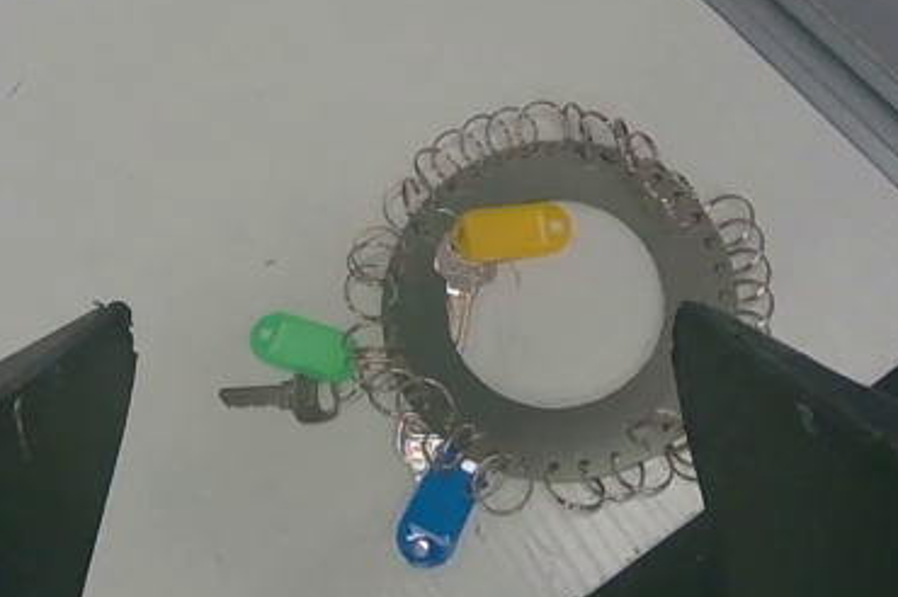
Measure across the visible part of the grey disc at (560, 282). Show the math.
Physical span ≈ 13.4 cm
Edge pixels: (470, 458), (623, 162)
Apparent span = sqrt((623 - 470)^2 + (458 - 162)^2) = 333 px
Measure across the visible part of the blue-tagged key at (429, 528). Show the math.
Physical span ≈ 4.0 cm
Edge pixels: (412, 564), (462, 464)
Apparent span = sqrt((462 - 412)^2 + (564 - 464)^2) = 112 px
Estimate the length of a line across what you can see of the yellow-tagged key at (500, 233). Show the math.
Physical span ≈ 4.7 cm
Edge pixels: (454, 238), (570, 227)
Apparent span = sqrt((570 - 454)^2 + (238 - 227)^2) = 117 px
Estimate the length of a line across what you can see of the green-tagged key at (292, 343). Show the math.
Physical span ≈ 4.6 cm
Edge pixels: (252, 330), (353, 363)
Apparent span = sqrt((353 - 252)^2 + (363 - 330)^2) = 106 px
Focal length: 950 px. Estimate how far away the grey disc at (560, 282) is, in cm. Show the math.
Distance = focal length * physical span / apparent span = 950 * 13.4 / 333 = 38.2 cm
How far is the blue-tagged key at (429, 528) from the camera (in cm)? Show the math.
Distance = focal length * physical span / apparent span = 950 * 4.0 / 112 = 33.9 cm
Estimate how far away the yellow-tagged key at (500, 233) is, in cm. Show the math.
Distance = focal length * physical span / apparent span = 950 * 4.7 / 117 = 38.2 cm
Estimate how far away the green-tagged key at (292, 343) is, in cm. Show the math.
Distance = focal length * physical span / apparent span = 950 * 4.6 / 106 = 41.2 cm
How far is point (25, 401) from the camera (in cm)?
10.8
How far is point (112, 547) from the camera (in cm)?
37.7
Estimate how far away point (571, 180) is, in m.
0.393
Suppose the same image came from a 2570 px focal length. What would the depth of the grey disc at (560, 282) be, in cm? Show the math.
Distance = focal length * physical span / apparent span = 2570 * 13.4 / 333 = 103.4 cm
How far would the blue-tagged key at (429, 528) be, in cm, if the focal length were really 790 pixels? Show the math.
Distance = focal length * physical span / apparent span = 790 * 4.0 / 112 = 28.2 cm
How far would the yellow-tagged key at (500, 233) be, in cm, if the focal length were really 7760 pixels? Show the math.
Distance = focal length * physical span / apparent span = 7760 * 4.7 / 117 = 311.7 cm
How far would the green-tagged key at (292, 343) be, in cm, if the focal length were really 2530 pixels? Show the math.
Distance = focal length * physical span / apparent span = 2530 * 4.6 / 106 = 109.8 cm
